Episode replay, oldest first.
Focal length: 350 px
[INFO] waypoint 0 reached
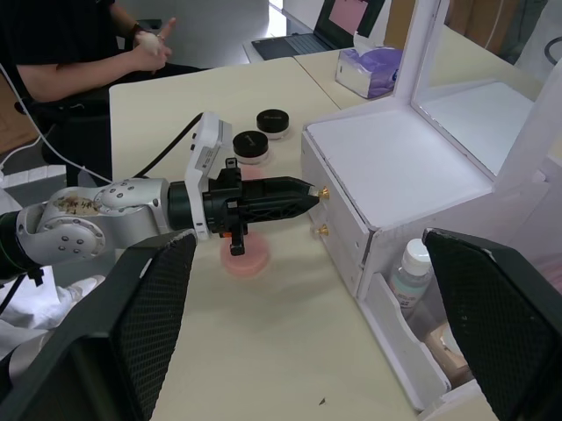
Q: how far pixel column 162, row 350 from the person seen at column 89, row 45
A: Around 1.057 metres.
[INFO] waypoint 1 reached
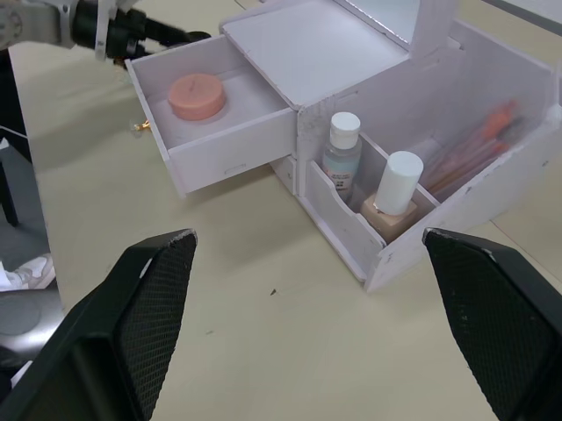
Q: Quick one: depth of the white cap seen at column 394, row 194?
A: Close to 0.241 metres.
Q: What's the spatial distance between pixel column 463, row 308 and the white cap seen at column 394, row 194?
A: Approximately 0.164 metres.
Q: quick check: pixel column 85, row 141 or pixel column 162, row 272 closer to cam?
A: Pixel column 162, row 272 is the nearer one.
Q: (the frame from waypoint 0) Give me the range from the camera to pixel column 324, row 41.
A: About 1.248 metres from the camera.
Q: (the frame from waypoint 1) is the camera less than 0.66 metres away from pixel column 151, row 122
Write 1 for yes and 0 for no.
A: 1
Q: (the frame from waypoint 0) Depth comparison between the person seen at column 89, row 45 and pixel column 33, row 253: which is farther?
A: The person seen at column 89, row 45 sits farther back.
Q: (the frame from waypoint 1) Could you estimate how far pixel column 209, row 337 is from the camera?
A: Approximately 0.277 metres.
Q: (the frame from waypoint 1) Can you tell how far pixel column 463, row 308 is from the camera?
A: I'd say 0.084 metres.
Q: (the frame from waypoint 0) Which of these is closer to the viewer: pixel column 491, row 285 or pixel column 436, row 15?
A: Going with pixel column 491, row 285.
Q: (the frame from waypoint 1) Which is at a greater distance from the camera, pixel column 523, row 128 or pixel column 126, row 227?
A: Pixel column 126, row 227 is further away.
